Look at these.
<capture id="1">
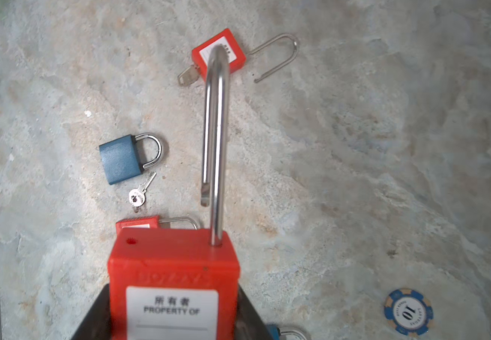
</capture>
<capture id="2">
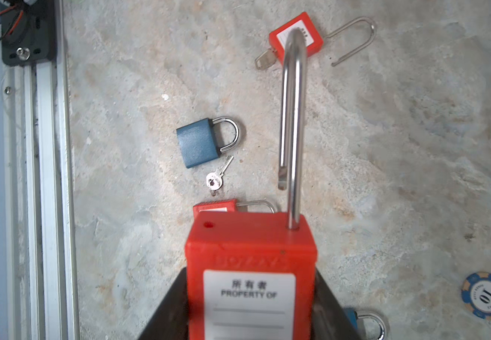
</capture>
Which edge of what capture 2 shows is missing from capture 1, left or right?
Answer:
left
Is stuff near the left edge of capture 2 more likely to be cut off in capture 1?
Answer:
yes
